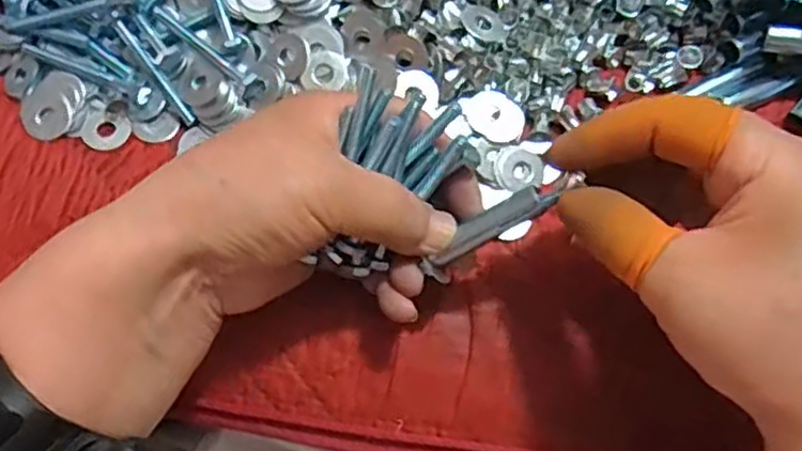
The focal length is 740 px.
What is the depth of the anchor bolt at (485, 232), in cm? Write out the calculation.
Edges: (425, 273), (539, 191)
Physical size: about 5.3 cm
Size in the image = sqrt((539 - 425)^2 + (273 - 191)^2) = 140 px
Distance = focal length * physical size / size in the image = 740 * 5.3 / 140 = 28.0 cm
